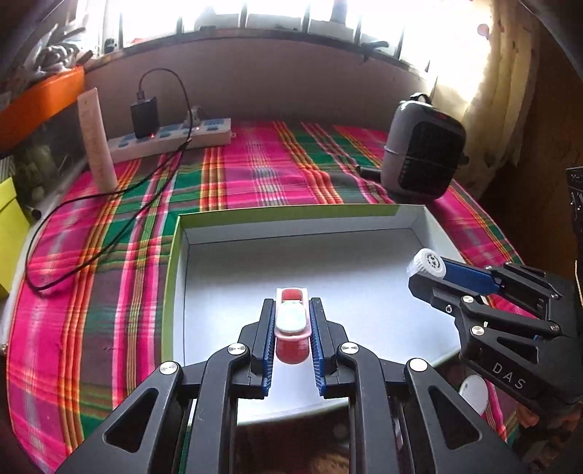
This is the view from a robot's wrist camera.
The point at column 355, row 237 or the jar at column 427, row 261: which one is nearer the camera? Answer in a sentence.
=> It's the jar at column 427, row 261.
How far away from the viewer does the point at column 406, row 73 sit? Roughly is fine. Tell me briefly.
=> Roughly 43 cm from the viewpoint.
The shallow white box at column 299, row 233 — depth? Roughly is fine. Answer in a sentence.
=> It's roughly 20 cm from the lens.
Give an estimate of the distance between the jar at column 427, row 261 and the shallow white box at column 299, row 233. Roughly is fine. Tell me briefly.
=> Straight line: 11 cm.
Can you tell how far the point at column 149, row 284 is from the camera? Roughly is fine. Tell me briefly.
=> 16 cm from the camera.
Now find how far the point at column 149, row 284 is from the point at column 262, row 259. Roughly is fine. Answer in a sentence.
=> I'd say 10 cm.
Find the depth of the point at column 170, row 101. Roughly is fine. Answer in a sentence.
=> The camera is 36 cm from the point at column 170, row 101.
